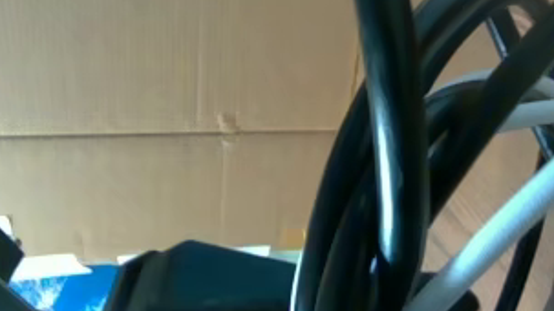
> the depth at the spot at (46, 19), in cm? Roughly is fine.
About 73 centimetres.
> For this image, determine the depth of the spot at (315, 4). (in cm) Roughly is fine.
About 78 centimetres.
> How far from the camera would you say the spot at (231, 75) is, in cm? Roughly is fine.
About 81 centimetres.
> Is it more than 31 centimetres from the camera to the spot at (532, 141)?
Yes.
